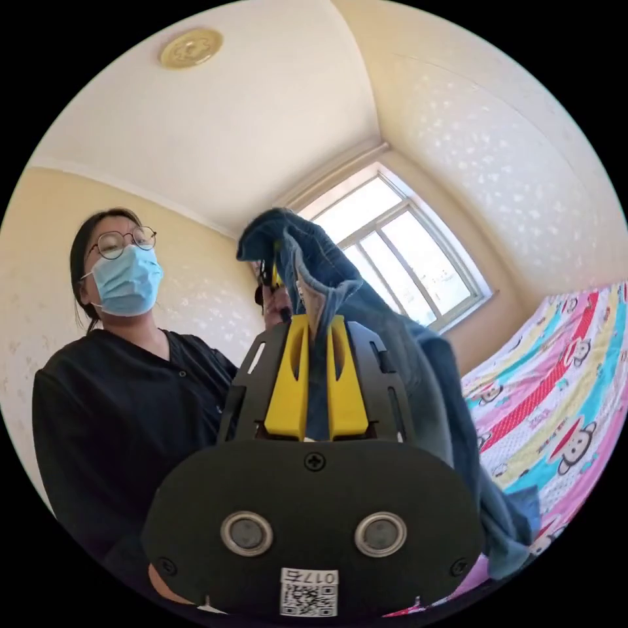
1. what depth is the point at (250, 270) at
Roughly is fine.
About 7ft.
